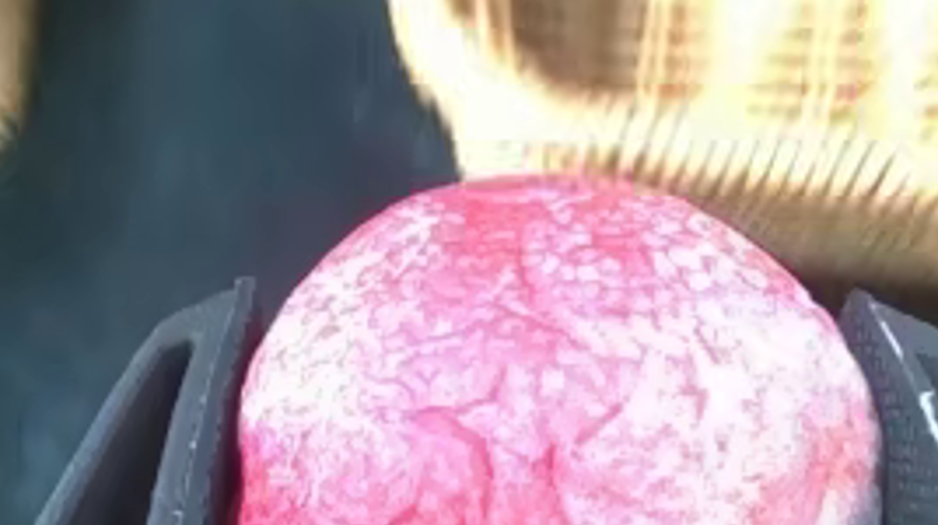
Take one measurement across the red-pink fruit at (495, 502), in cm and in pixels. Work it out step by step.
Actual size ≈ 6.0 cm
Edges: (243, 493), (873, 516)
Size in the image = √((873 - 243)² + (516 - 493)²) = 630 px
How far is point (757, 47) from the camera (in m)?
0.218
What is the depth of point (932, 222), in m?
0.181
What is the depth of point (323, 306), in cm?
11.0
